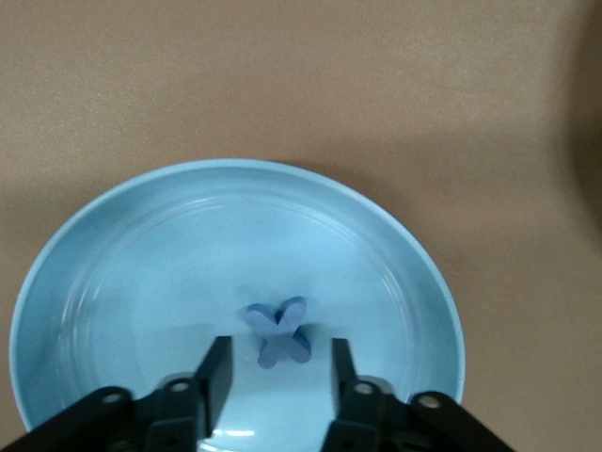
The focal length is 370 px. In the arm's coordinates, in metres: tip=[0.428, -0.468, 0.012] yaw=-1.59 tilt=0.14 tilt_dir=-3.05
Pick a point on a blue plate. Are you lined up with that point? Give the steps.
Blue plate: at (153, 270)
Where the gripper would land: (281, 358)
Error right in the image ≈ -0.058 m
Error up in the image ≈ 0.043 m
Image right, in the arm's axes = (cos(yaw), sin(yaw)) = (cos(-1.59), sin(-1.59)) = (-0.019, -1.000)
Image up, in the arm's axes = (-sin(yaw), cos(yaw)) = (1.000, -0.019)
Move = error right × image right + error up × image up = -0.058 × (-0.019, -1.000) + 0.043 × (1.000, -0.019) = (0.044, 0.057) m
Target = tip + move = (0.428, -0.468) + (0.044, 0.057) = (0.472, -0.411) m
Distance to move = √(0.044² + 0.057²) = 0.072 m
Lined up (within 0.02 m)? 0.072 ≥ 0.02, so no
